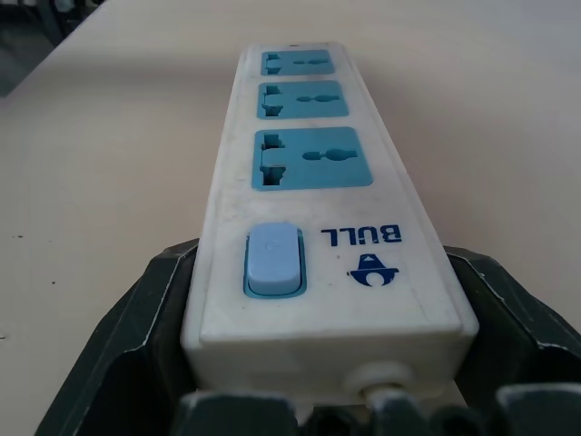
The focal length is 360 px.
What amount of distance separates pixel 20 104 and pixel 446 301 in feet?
0.850

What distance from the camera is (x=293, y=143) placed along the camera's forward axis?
10.8cm

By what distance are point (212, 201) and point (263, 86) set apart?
0.069m

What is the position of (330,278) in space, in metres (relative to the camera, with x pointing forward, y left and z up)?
(0.070, -0.009, -0.012)

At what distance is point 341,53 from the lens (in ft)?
0.557

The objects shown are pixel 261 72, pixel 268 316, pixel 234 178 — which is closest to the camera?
pixel 268 316

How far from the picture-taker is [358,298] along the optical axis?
0.067m

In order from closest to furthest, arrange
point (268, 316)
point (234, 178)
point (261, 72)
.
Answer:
point (268, 316) → point (234, 178) → point (261, 72)

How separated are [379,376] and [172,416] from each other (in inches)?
1.51

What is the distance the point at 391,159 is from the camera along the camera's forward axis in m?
0.100

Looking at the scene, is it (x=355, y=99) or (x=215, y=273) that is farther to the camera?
(x=355, y=99)

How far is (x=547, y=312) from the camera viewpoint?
6.2cm

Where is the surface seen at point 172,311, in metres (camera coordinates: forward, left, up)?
(0.065, 0.021, -0.017)

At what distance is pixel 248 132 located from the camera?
115 millimetres

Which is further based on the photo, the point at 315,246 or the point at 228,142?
the point at 228,142

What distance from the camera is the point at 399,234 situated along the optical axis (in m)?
0.077

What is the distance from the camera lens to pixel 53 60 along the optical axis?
26.5cm

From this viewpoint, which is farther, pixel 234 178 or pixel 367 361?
pixel 234 178

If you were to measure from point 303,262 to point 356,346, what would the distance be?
0.019 m

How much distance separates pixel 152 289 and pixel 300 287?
28 mm

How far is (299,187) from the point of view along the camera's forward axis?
3.58 inches

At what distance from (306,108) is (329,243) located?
6.6cm

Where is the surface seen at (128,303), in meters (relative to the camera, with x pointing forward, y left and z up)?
(0.064, 0.029, -0.016)
